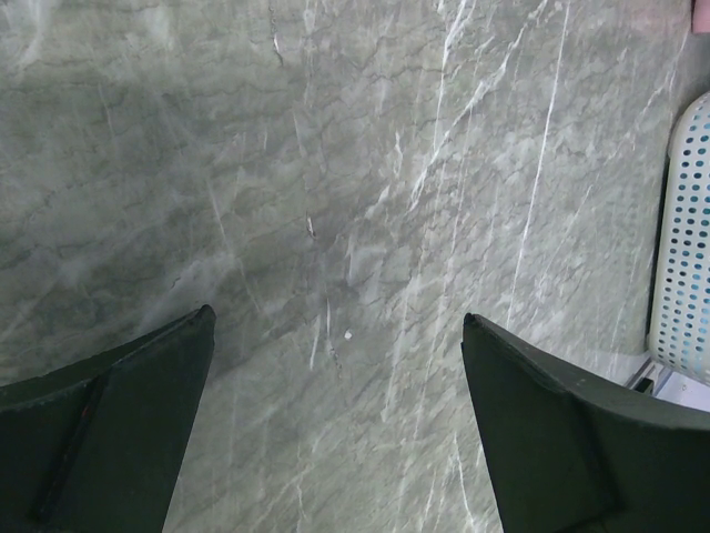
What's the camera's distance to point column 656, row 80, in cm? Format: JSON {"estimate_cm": 37.5}
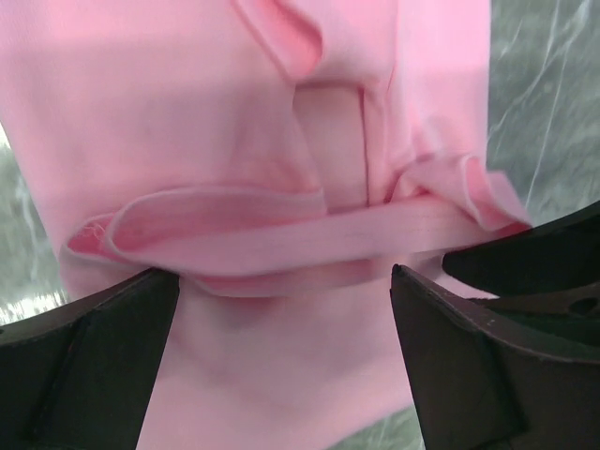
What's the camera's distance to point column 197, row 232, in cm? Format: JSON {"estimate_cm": 15.5}
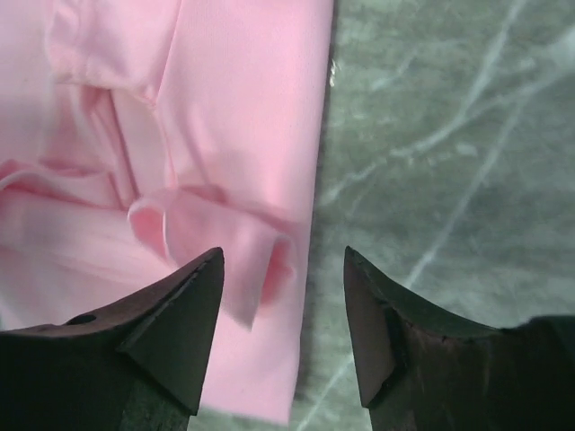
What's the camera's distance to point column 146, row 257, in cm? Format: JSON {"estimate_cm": 19.7}
